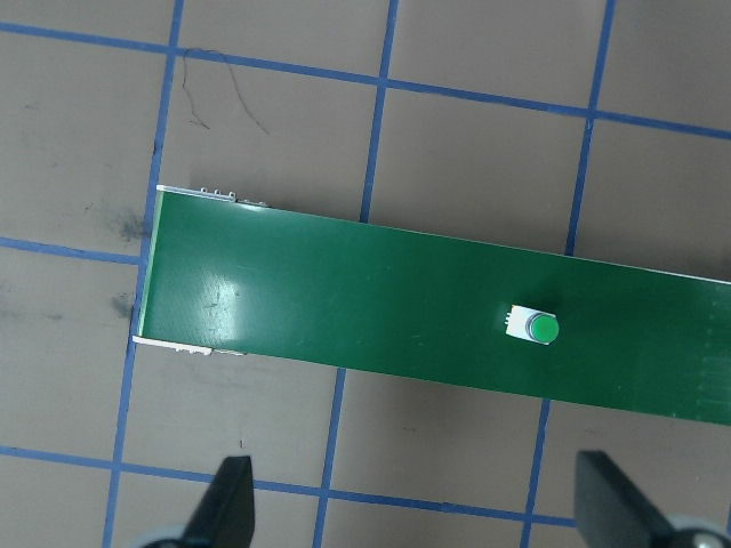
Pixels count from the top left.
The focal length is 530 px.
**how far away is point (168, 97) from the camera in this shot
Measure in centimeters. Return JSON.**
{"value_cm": 60.0}

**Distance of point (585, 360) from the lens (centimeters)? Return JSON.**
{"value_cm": 54.6}

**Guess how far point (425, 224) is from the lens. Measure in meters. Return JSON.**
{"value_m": 0.610}

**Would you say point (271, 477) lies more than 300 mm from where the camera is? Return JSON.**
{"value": true}

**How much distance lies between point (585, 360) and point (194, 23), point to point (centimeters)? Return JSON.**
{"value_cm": 56.6}

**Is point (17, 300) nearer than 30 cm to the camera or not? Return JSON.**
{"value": false}

